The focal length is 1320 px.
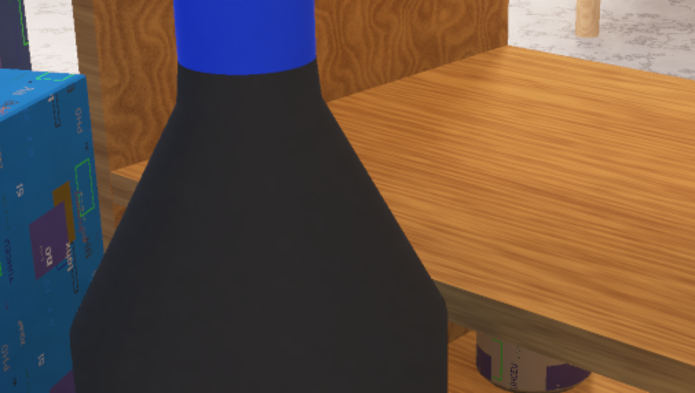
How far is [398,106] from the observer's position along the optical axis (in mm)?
640

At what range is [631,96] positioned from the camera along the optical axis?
647 mm

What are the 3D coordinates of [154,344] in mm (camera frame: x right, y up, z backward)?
(-40, -31, -278)

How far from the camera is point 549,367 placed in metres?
0.702

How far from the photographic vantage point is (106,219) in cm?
57.0

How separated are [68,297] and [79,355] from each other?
118mm

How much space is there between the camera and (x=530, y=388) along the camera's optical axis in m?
0.707

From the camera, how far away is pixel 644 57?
1441mm

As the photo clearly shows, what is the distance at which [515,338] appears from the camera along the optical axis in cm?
42.9

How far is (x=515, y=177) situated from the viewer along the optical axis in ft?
1.772

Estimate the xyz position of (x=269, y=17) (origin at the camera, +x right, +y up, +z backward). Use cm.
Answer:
(-1.6, 3.7, -27.3)

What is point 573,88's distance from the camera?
0.663 metres

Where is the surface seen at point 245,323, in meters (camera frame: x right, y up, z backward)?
(-0.021, -0.026, -0.273)

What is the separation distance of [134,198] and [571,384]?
1.506ft
